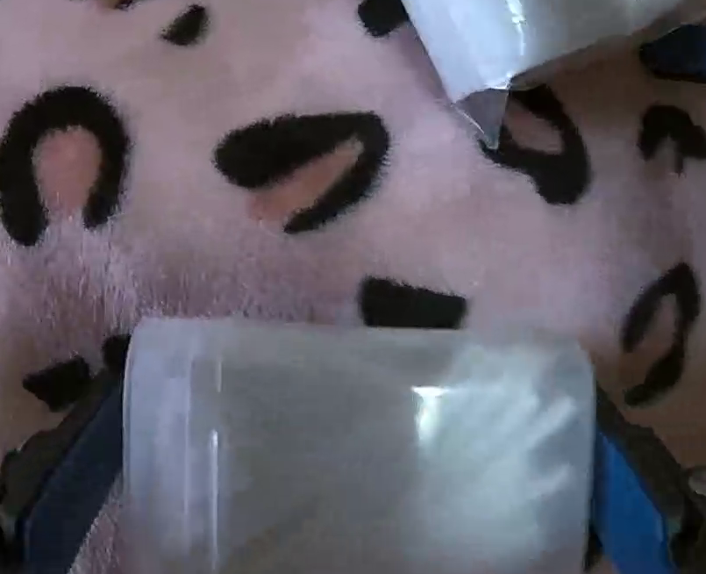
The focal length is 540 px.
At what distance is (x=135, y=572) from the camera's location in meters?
0.079

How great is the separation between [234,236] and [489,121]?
6.2 centimetres

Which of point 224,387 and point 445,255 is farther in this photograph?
point 445,255

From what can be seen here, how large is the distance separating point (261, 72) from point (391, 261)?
0.165 feet

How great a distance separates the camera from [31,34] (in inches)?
3.99

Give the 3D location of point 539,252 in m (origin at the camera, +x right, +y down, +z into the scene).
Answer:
(0.042, -0.007, 0.118)

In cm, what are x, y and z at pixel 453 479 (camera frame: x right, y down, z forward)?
(1.7, 3.2, 8.5)

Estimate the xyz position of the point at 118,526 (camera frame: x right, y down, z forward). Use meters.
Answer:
(-0.052, 0.056, 0.106)

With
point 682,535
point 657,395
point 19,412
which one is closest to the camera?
point 682,535

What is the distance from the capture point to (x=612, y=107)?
0.409 feet

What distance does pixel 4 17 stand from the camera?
0.100m

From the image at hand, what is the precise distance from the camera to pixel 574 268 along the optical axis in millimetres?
119

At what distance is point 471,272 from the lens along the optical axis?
11.6cm

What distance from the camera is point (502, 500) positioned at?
0.087 meters

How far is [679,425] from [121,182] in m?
0.152

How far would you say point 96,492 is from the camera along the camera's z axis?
0.284 feet

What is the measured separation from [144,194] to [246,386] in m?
0.050

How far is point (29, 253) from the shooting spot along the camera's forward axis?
4.08 inches

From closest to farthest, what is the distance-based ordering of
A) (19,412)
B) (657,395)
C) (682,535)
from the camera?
(682,535) → (19,412) → (657,395)

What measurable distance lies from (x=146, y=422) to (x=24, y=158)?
68 mm

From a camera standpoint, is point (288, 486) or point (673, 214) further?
point (673, 214)
